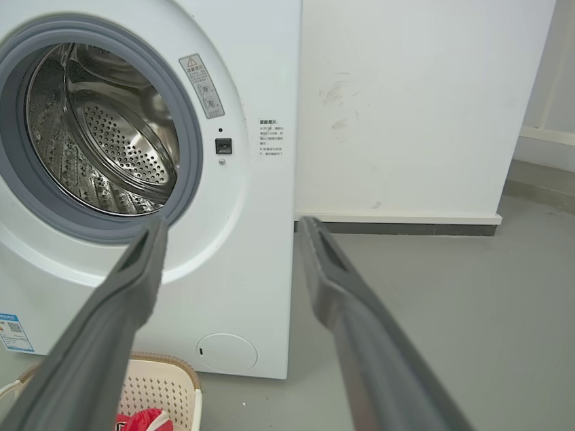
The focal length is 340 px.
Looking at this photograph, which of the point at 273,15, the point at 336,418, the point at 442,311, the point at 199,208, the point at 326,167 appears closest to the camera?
the point at 273,15

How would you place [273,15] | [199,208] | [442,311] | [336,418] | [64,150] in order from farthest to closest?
[442,311], [64,150], [336,418], [199,208], [273,15]

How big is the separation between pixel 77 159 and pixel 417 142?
3.135ft

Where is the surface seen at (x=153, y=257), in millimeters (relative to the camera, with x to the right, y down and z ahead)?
(-37, 12, 89)

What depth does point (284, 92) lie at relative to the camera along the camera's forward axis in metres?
0.41

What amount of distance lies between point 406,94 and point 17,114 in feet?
3.11

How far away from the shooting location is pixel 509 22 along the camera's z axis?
0.94 meters

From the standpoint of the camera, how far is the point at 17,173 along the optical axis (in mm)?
475

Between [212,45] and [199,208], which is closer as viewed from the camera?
[212,45]

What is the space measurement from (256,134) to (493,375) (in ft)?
2.28

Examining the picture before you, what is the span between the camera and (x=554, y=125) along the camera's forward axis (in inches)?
57.53

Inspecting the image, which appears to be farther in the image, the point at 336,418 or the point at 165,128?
the point at 165,128

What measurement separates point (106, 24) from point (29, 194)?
0.31m

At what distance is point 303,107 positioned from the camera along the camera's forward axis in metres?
1.01

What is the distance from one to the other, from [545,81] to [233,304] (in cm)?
148.5

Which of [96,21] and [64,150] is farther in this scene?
[64,150]

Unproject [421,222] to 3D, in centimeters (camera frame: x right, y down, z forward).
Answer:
(42.3, 2.1, 117.2)

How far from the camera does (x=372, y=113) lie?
3.363 ft

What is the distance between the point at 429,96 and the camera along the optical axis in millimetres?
1010

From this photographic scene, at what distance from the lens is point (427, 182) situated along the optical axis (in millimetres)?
1123

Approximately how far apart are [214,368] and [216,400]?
0.06m

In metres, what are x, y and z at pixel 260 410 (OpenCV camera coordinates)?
(-0.052, 0.367, 0.635)

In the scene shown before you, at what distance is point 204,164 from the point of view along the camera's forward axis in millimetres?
470
